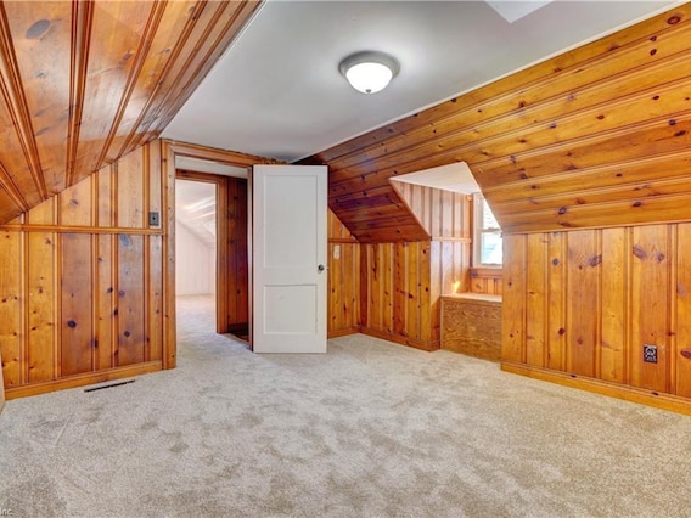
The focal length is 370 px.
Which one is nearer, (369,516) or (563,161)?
(369,516)

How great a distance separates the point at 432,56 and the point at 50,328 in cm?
320

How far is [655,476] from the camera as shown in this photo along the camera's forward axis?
162 cm

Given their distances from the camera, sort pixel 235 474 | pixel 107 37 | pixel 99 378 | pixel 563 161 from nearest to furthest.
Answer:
pixel 107 37 → pixel 235 474 → pixel 563 161 → pixel 99 378

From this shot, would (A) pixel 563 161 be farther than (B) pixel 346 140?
No

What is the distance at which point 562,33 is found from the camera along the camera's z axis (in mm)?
1678

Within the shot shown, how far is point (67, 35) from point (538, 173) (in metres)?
2.59

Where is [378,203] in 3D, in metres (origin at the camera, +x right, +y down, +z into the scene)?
(0.36, -0.59, 3.95)

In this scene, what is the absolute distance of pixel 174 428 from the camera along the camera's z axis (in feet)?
7.11

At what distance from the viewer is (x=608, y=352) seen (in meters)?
2.62

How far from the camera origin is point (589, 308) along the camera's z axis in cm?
273

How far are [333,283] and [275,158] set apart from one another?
1595 mm

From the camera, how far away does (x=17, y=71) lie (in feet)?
3.14

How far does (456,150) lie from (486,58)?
87cm

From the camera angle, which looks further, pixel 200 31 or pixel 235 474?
pixel 235 474

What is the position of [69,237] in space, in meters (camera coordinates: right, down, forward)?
(-2.09, -0.16, 2.91)

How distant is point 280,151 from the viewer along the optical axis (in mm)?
3743

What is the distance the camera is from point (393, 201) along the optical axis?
3.77 meters

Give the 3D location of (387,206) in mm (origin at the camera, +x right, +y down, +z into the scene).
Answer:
(450, -559, 3901)

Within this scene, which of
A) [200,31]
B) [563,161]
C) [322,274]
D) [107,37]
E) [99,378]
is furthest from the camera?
[322,274]

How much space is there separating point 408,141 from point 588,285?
69.5 inches

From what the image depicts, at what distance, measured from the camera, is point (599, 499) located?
1.48 m

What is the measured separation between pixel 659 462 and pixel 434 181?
2.77 meters
